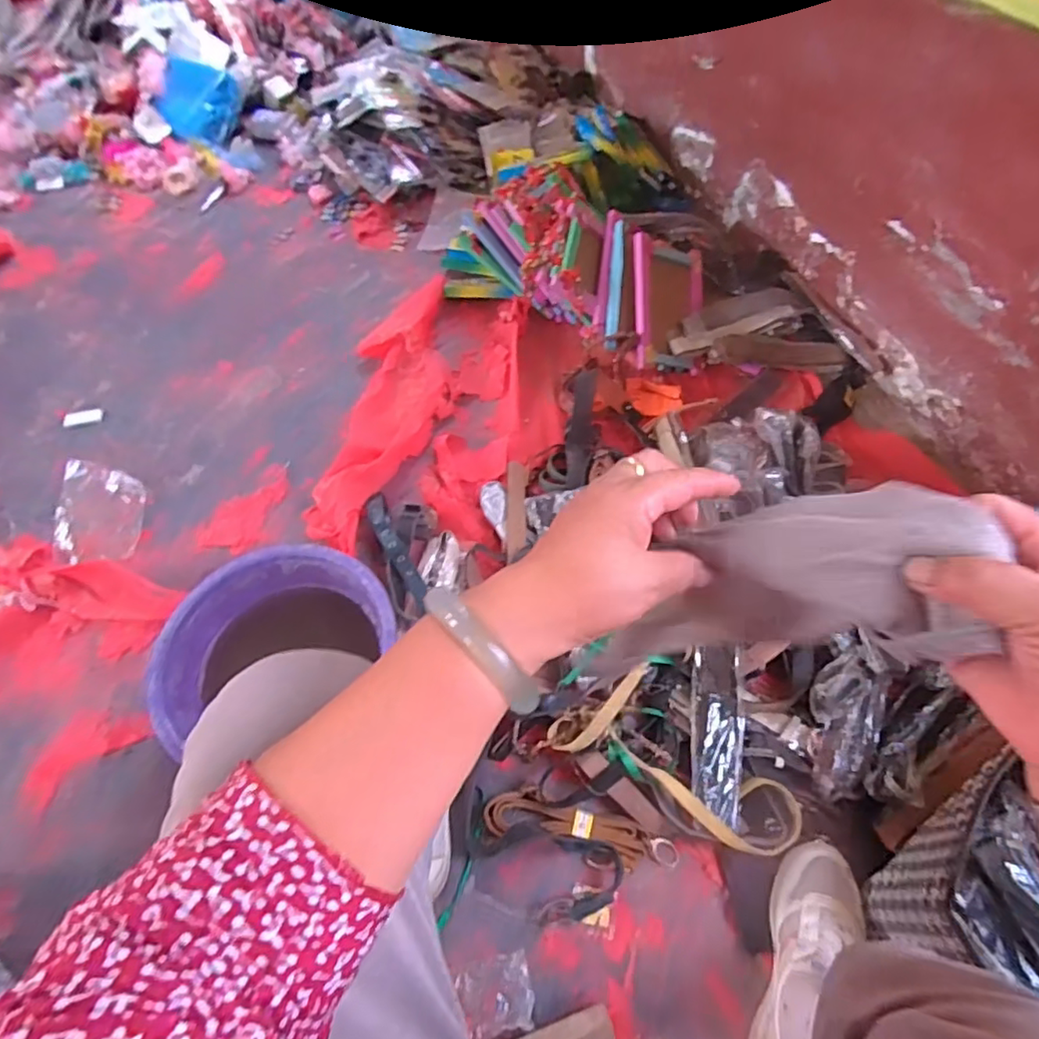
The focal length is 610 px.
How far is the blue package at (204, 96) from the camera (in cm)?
144.2
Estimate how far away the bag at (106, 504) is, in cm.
95.8
